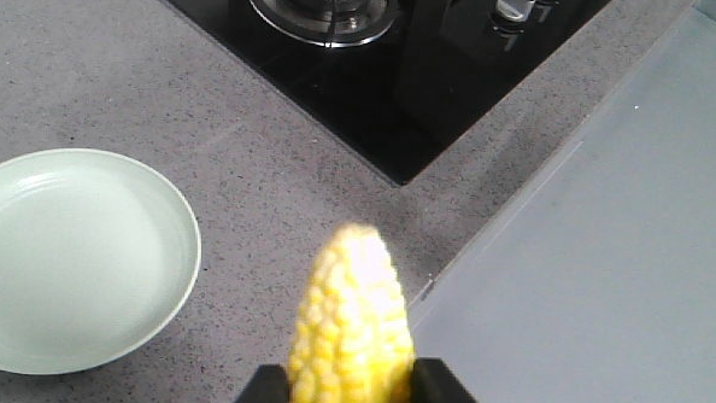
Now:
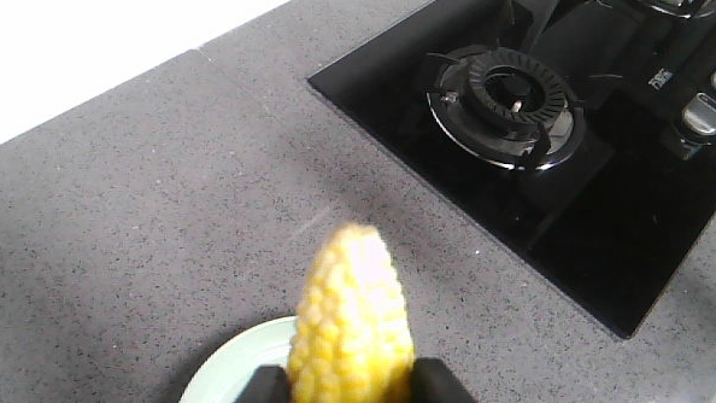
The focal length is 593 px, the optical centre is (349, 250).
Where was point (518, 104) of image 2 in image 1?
out of view
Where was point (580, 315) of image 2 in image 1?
[364, 166]
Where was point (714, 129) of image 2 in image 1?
[522, 15]
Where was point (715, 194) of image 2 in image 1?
[518, 72]
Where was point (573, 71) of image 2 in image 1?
out of view
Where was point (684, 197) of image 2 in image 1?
[486, 73]
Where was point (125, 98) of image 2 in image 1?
out of view
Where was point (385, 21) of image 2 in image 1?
out of view
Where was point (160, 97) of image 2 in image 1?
out of view
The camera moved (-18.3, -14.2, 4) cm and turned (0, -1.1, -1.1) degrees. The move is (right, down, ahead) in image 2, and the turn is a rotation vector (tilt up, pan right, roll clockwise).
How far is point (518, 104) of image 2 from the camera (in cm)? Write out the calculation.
Match in image 1: out of view, so can't triangulate
Depth by eye: about 63.5 cm
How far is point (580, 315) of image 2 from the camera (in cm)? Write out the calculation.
Match in image 1: (364, 166)
Lens distortion: small
Without the rotation = (364, 166) rotated by (0, 1.1, 1.1) degrees = (377, 166)
Disparity in x = 377 - 580 = -203 px
Pixels from centre = 377 - 349 = 28 px
Depth = (focal length * move right - pixels from centre * move ahead) / disparity = (593 * (-18.3) - 28 * 4) / (-203) = (-10851.9 - 112) / (-203) = -10963.9 / (-203) = 54.0 cm
